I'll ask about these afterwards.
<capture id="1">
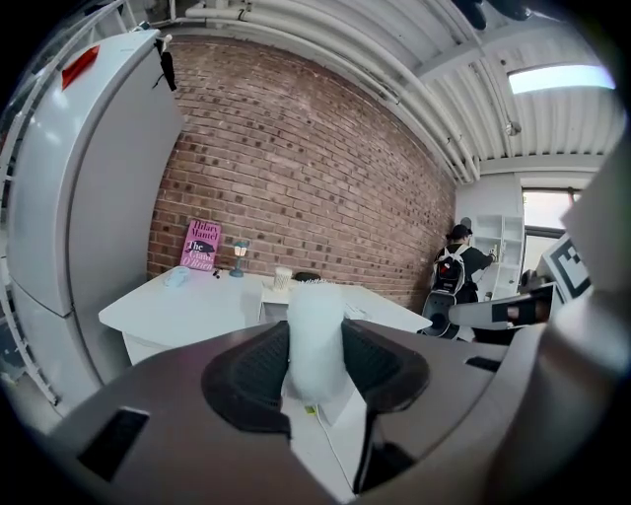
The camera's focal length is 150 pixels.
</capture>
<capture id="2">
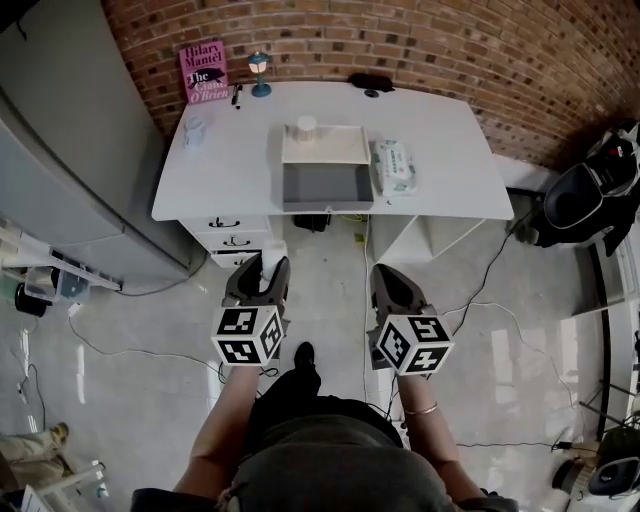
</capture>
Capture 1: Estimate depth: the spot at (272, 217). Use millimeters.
837mm.
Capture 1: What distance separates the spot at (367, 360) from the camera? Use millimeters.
64mm.
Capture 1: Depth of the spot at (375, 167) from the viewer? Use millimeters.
1101mm.
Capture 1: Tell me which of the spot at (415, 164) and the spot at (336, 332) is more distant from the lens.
The spot at (415, 164).
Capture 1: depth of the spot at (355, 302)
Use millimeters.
742mm.
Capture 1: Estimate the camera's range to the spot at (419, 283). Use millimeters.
1620mm.
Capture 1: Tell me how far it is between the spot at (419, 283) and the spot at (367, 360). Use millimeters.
2054mm.
